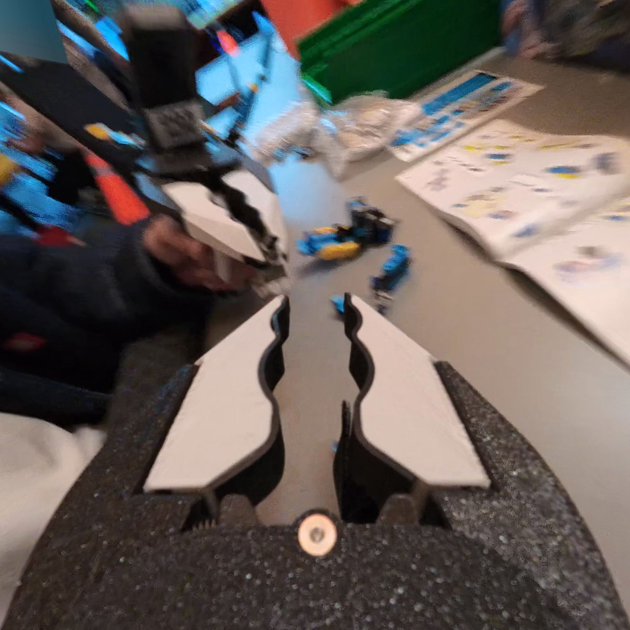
Q: Find the depth of the surface at (209, 264). (Unit: centimeters)
A: about 27.4 cm
Q: Looking at this photo, what's the depth of the surface at (564, 162)? (Unit: centimeters)
A: about 26.3 cm
Q: What is the true 3D distance from the surface at (380, 437) to the surface at (564, 162)? (Unit: centimeters)
A: about 30.9 cm
Q: Which is closest to the camera between the surface at (56, 230) and the surface at (562, 274)?
A: the surface at (562, 274)
Q: Tell me if the surface at (88, 70) is beyond 400 cm from the camera.
A: nope
Q: Give me the depth of the surface at (380, 437). (Unit: centimeters)
A: about 7.0 cm
Q: Along the viewing direction, how far away is the surface at (251, 46)? (Unit: centimeters)
A: about 145.5 cm
Q: Any idea how far the surface at (209, 264) is from the surface at (88, 70)? (Unit: centimeters)
A: about 259.6 cm
